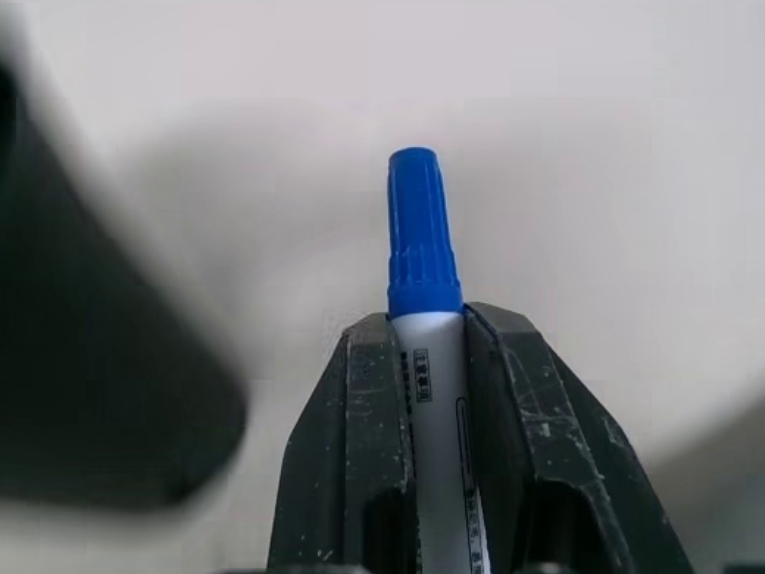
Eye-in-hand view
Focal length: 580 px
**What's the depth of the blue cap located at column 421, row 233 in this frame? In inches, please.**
4.0 in.

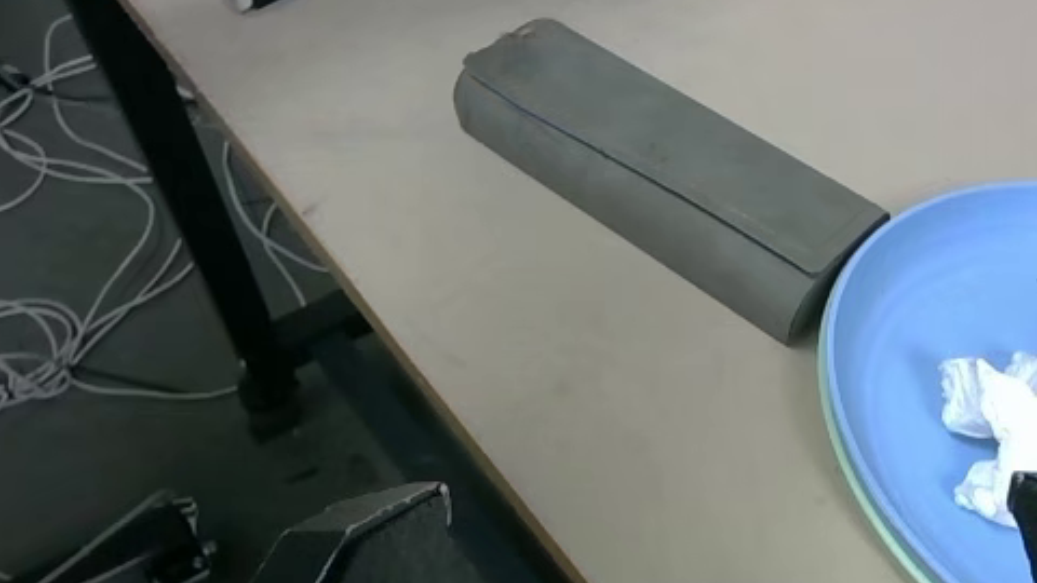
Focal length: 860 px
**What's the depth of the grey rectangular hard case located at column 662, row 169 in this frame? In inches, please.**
10.7 in.

